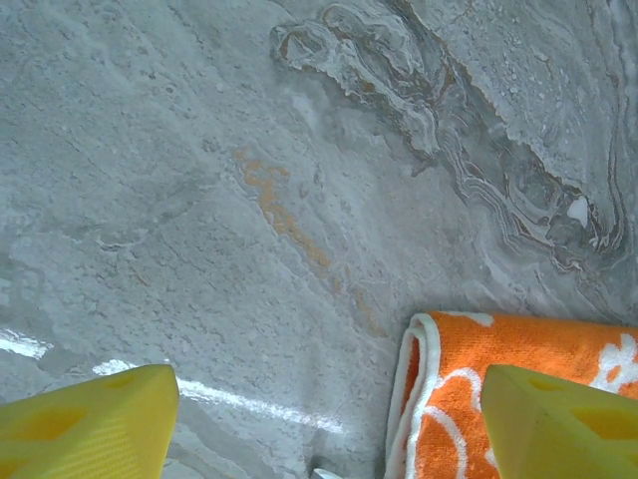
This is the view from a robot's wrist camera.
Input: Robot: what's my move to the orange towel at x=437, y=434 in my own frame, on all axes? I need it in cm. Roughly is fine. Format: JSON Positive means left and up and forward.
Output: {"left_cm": -6, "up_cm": -12, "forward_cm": 8}
